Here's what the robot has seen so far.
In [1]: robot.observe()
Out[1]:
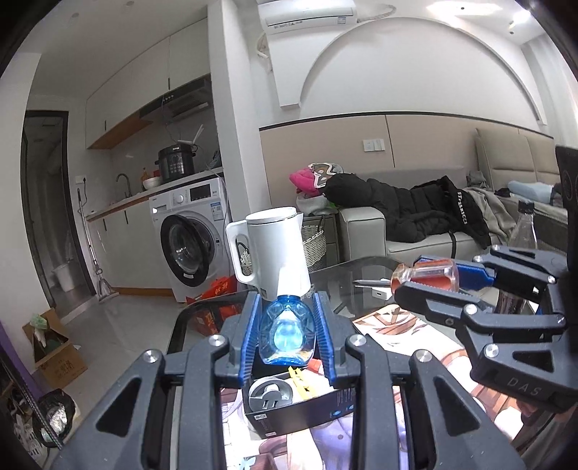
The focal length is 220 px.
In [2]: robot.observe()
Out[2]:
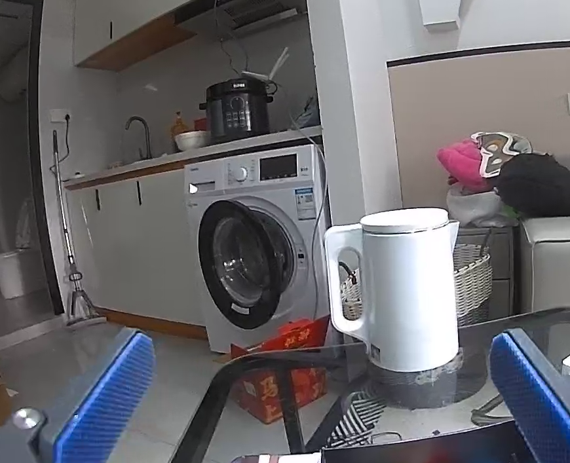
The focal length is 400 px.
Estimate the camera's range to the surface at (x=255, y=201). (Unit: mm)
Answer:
1452mm
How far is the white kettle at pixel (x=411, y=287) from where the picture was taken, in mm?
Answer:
531mm
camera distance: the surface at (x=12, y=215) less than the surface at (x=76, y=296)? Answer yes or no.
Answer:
no
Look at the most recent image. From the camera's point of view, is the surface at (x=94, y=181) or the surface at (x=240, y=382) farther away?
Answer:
the surface at (x=94, y=181)
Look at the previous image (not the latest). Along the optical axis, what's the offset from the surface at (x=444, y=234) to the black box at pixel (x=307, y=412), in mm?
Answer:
-800mm
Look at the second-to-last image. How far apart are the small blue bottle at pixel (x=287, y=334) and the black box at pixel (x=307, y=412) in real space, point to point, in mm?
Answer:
176mm
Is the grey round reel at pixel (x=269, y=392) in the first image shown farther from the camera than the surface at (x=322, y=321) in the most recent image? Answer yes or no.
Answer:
no
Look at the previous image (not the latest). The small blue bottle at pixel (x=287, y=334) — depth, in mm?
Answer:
103mm
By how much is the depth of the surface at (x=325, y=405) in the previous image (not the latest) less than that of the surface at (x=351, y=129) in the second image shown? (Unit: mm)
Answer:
1088mm
